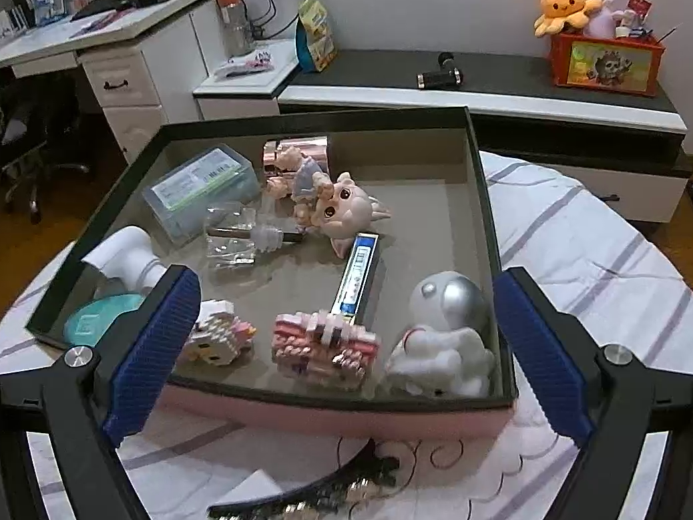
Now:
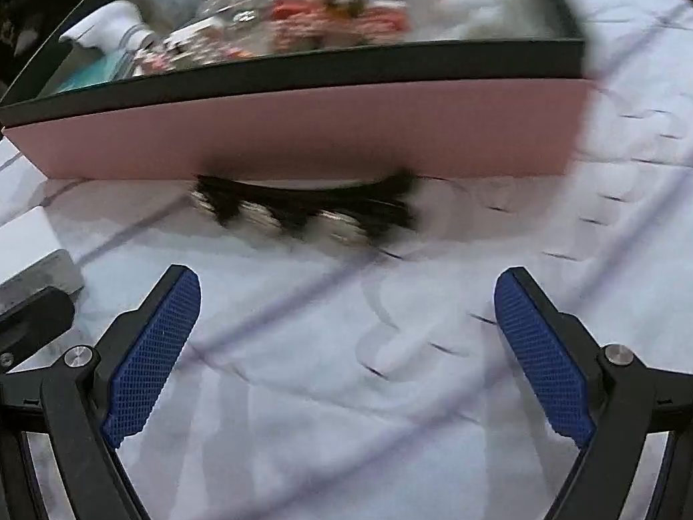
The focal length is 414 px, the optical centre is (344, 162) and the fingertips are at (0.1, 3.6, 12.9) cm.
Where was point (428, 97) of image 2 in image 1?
[392, 423]
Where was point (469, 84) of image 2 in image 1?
[421, 415]
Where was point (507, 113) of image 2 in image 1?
[450, 426]
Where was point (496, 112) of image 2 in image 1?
[442, 426]
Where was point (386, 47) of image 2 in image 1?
[359, 400]
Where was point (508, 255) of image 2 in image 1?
[446, 499]
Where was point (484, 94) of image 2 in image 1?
[433, 422]
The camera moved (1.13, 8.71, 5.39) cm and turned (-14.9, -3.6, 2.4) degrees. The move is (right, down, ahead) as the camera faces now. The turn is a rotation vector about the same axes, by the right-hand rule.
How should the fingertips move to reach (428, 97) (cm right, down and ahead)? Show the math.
Match in image 1: (392, 423)
Lens distortion: too large to triangulate
Depth by eye ≈ 11.8 cm
Right of the camera = (x - centre x) * depth / focal length = (428 - 344) * 11.8 / 414 = 2.4 cm
Down from the camera = (y - centre y) * depth / focal length = (97 - 162) * 11.8 / 414 = -1.9 cm
Offset = (right, down, depth) - fingertips = (2.4, -1.9, 11.8) - (0.1, 3.6, 12.9) = (2.3, -5.5, -1.1) cm
Between the fingers? no
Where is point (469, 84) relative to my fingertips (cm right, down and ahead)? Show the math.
Match in image 1: (421, 415)
Lens distortion: too large to triangulate
Depth by eye ≈ 11.2 cm
Right of the camera = (x - centre x) * depth / focal length = (469 - 344) * 11.2 / 414 = 3.4 cm
Down from the camera = (y - centre y) * depth / focal length = (84 - 162) * 11.2 / 414 = -2.1 cm
Offset = (right, down, depth) - fingertips = (3.4, -2.1, 11.2) - (0.1, 3.6, 12.9) = (3.3, -5.7, -1.7) cm
Between the fingers? no
